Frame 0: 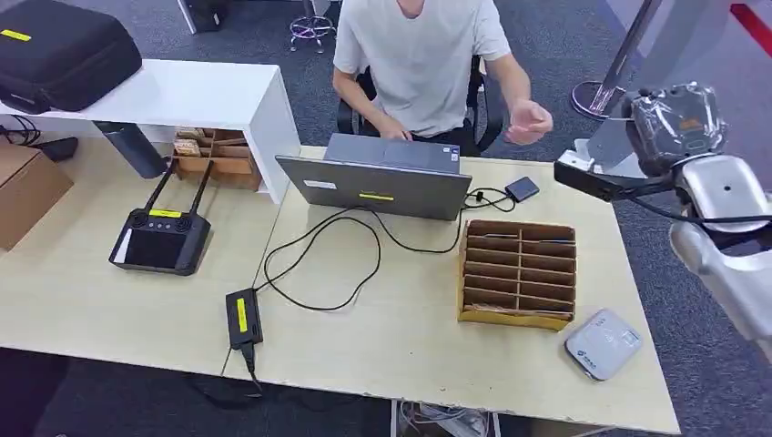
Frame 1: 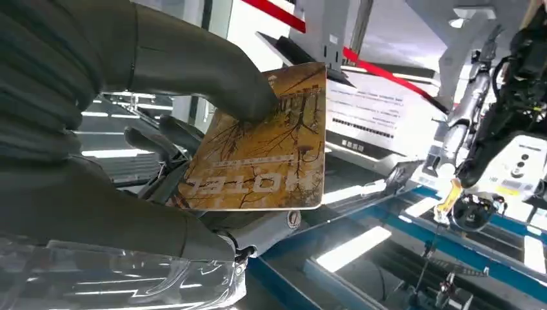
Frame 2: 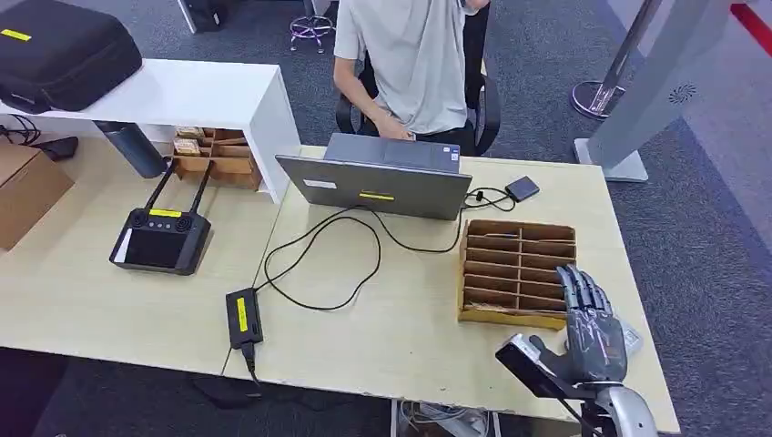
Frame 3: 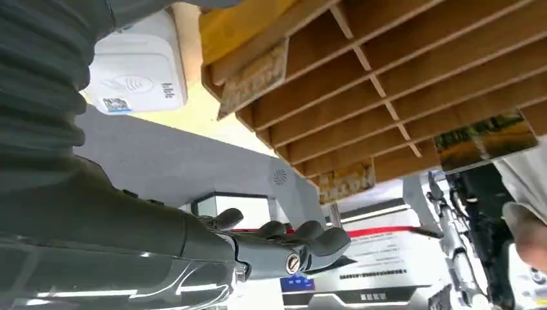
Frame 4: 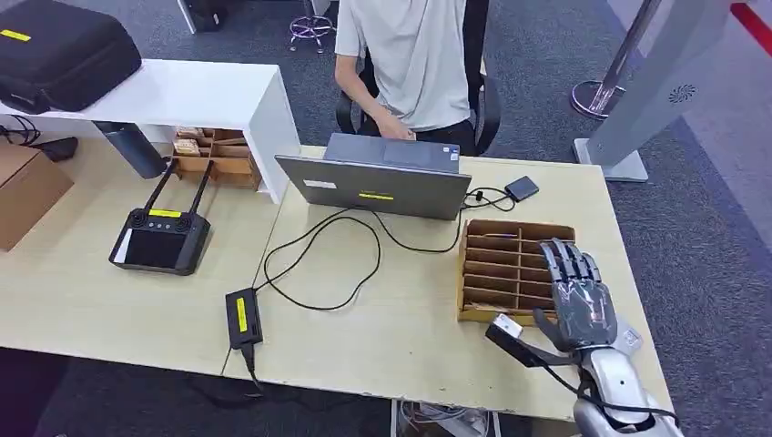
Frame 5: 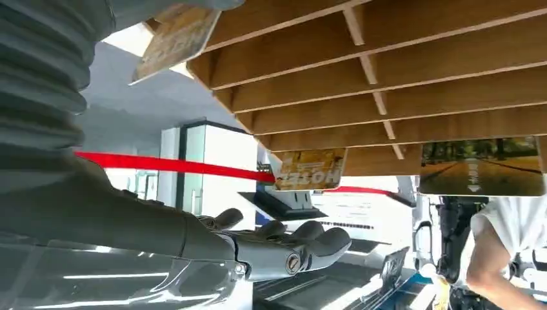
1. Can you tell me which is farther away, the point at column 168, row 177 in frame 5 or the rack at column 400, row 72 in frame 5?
point at column 168, row 177 in frame 5
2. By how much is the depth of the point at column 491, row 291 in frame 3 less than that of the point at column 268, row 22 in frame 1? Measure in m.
1.73
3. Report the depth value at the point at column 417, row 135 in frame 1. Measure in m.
6.73
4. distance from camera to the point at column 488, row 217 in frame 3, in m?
1.69
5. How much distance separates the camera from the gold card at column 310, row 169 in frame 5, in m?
0.21
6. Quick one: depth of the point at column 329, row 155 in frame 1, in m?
8.07
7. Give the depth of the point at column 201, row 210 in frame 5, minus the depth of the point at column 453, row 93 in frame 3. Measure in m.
3.09
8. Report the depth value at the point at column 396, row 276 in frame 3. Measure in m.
6.82
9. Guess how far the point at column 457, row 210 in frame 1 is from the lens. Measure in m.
1.74
